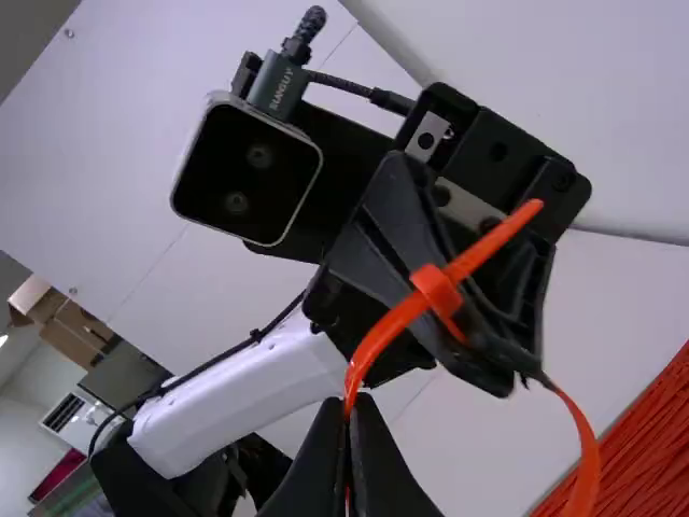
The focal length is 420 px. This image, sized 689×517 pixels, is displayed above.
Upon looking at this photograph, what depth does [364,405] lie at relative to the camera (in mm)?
84

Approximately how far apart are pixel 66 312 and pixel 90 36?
95.95 inches

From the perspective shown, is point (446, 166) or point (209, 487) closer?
point (446, 166)

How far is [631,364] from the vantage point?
56.7cm

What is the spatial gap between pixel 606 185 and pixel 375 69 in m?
0.466

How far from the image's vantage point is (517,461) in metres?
0.605

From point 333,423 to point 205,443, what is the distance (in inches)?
10.49

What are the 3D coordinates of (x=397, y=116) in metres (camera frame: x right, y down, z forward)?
(0.102, -0.290, 0.835)

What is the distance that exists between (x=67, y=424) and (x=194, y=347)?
16.550 ft

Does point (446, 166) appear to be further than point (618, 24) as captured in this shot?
No

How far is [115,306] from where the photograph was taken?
83.5 cm

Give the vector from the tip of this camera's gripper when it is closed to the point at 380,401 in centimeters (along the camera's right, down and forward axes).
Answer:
(7.5, 26.5, 82.5)

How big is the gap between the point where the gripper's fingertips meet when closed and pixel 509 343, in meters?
0.039

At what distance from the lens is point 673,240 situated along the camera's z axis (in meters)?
0.671

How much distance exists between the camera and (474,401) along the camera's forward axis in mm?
766

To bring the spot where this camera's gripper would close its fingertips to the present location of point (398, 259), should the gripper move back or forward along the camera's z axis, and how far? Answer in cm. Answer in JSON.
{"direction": "forward", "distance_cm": 2.5}

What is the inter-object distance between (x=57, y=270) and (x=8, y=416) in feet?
17.113

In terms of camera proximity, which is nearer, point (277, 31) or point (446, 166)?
point (446, 166)

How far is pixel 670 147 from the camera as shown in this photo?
52.5cm

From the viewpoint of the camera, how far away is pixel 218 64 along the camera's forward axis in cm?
77.9

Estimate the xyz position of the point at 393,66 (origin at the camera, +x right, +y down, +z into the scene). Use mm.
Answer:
(92, -383, 818)

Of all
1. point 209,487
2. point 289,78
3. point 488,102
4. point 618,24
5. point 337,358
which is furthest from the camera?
point 488,102

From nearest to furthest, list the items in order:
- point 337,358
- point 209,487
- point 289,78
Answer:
point 289,78 < point 337,358 < point 209,487

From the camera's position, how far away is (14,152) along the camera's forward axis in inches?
30.20

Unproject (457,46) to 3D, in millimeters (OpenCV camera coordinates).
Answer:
(184, -360, 696)

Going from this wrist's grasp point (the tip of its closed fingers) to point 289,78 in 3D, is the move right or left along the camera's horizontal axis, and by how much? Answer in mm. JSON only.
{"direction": "left", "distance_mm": 19}

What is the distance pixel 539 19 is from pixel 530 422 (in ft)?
1.823
